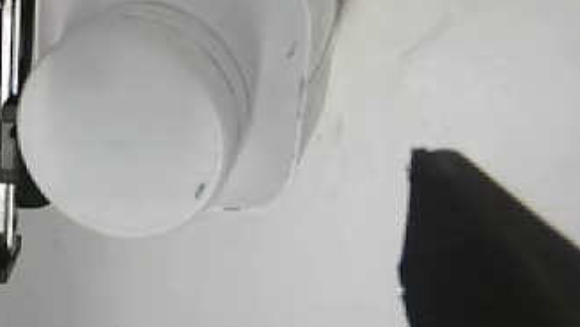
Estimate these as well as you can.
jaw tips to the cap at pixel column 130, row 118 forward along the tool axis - 1.4in.
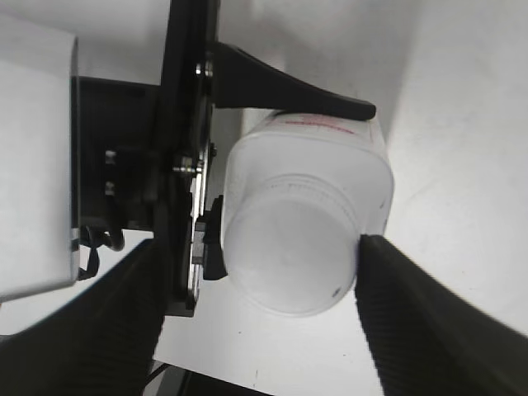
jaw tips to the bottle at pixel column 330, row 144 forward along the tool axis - 1.2in.
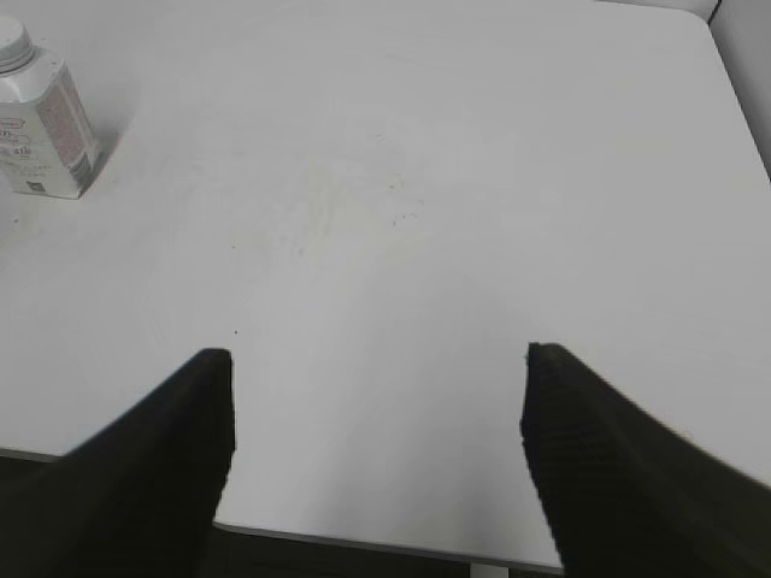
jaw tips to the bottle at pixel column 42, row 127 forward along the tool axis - 11.2in.
